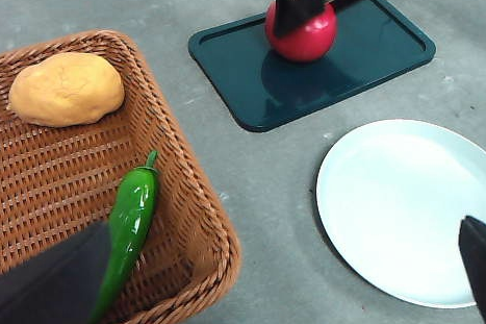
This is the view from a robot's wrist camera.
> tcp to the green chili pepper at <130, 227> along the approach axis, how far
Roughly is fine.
About 0.20 m.
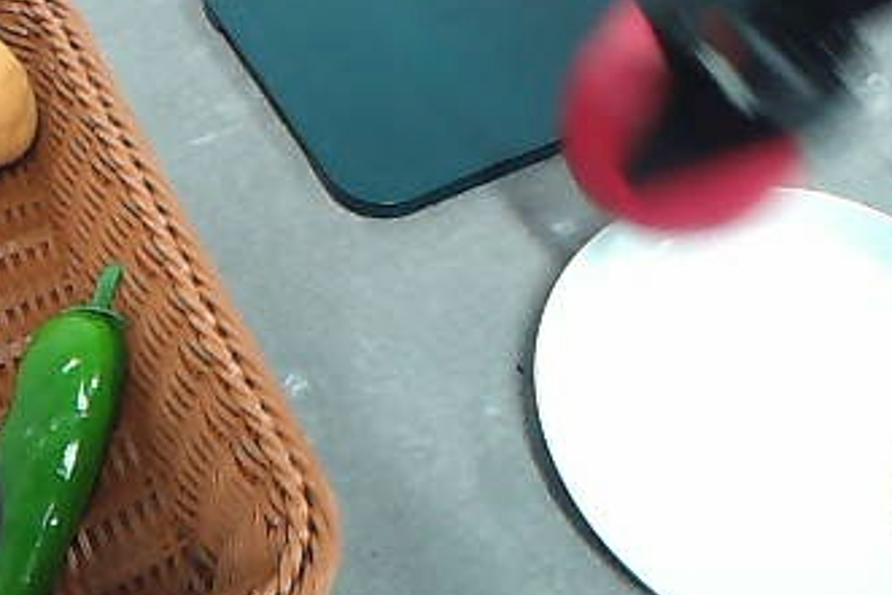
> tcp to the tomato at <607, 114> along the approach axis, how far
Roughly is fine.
About 0.29 m.
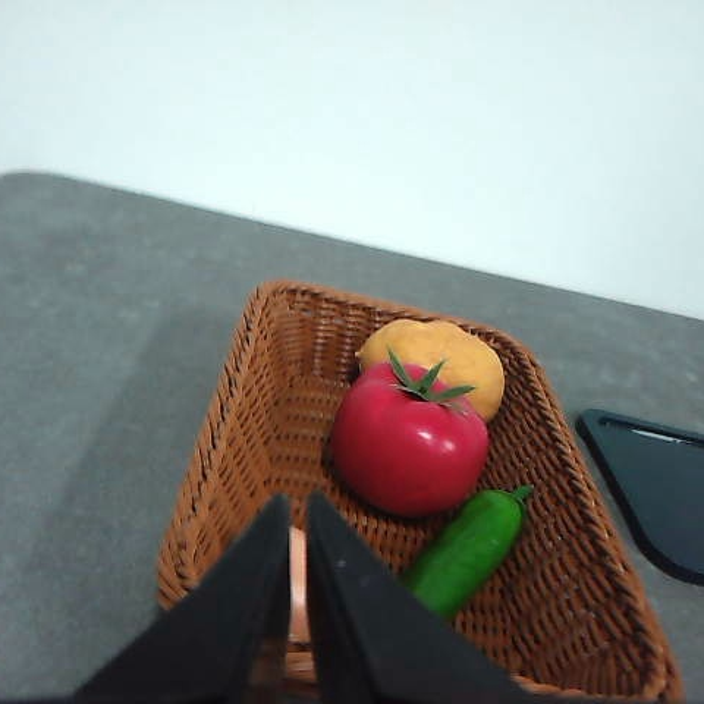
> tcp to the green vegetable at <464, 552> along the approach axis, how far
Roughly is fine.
About 0.15 m.
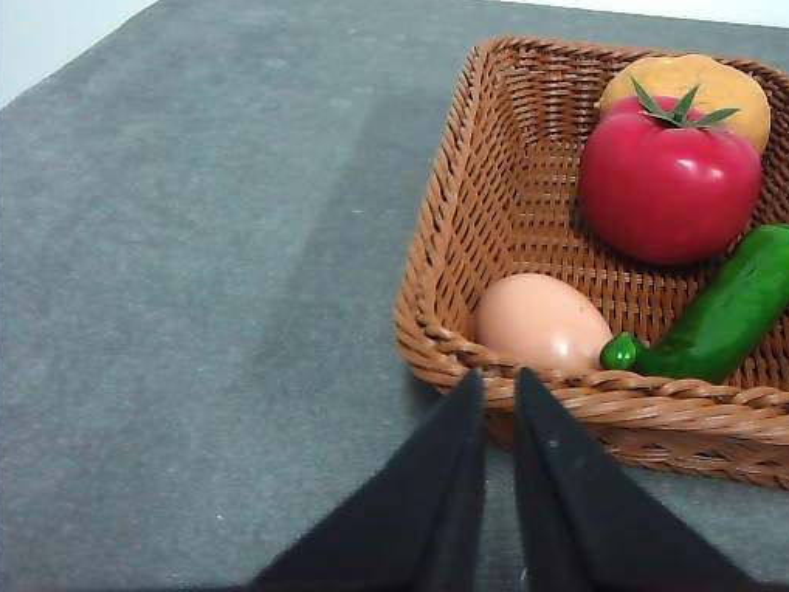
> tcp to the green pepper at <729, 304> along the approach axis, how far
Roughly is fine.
About 0.14 m.
